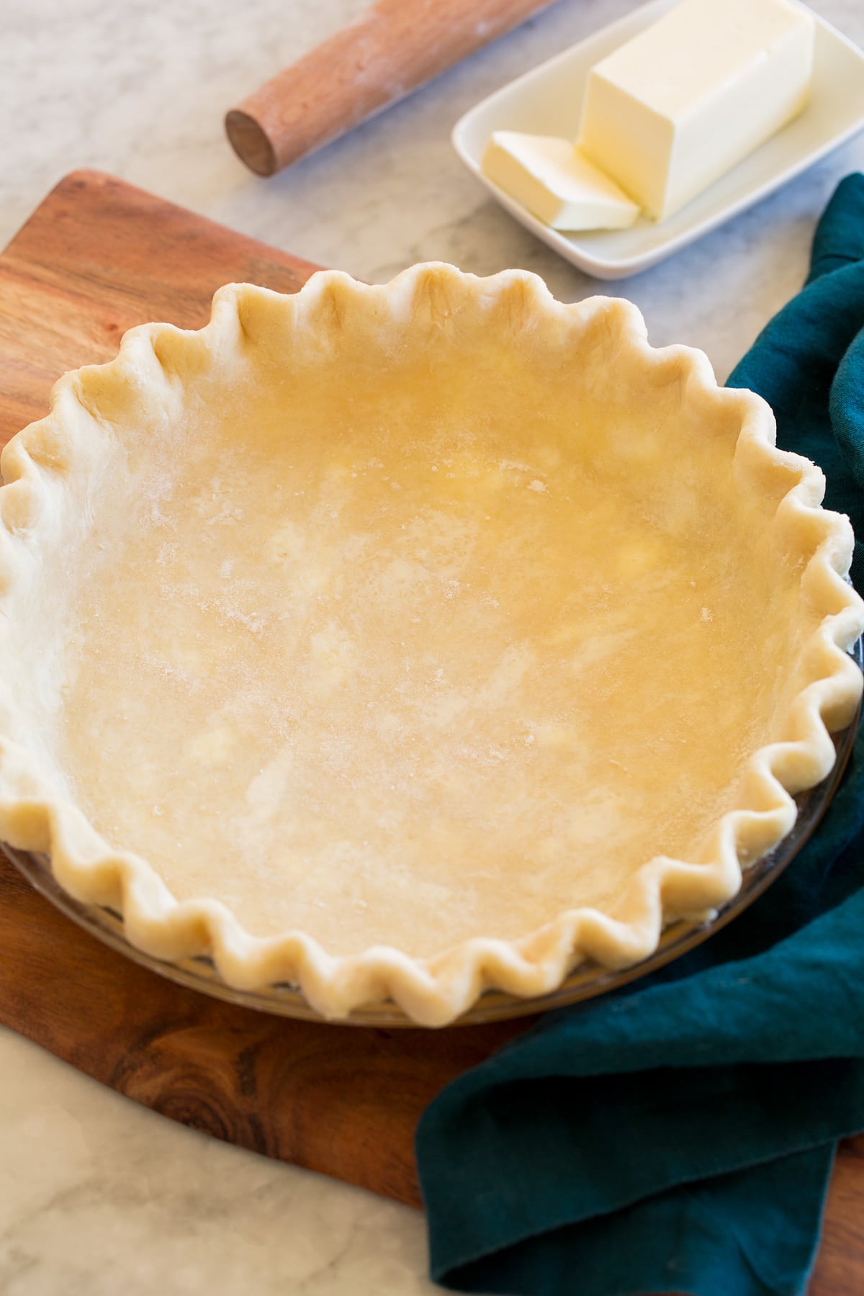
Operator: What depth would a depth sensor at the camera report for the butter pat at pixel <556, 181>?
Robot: Roughly 63.8 centimetres from the viewpoint.
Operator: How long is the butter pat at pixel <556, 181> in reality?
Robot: Probably 4.9 centimetres.
